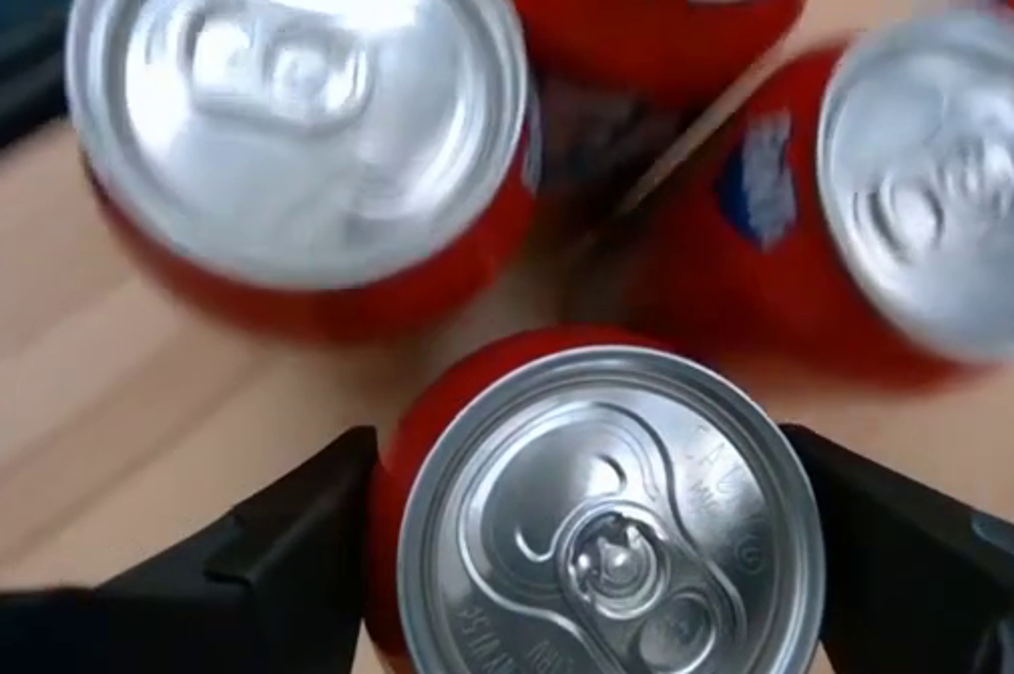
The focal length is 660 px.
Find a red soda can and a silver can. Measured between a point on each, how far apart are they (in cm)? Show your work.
Red soda can: at (890, 233), depth: about 9.2 cm
Silver can: at (970, 157), depth: about 9.6 cm
Offset across the image: about 1.9 cm
Depth offset = 9.6 - 9.2 = 0.4 cm
Distance = sqrt(offset across the image^2 + depth offset^2) = sqrt(1.9^2 + 0.4^2) = 1.9 cm
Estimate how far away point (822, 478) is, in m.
0.089
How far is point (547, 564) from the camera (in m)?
0.078
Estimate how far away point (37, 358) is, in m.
0.180
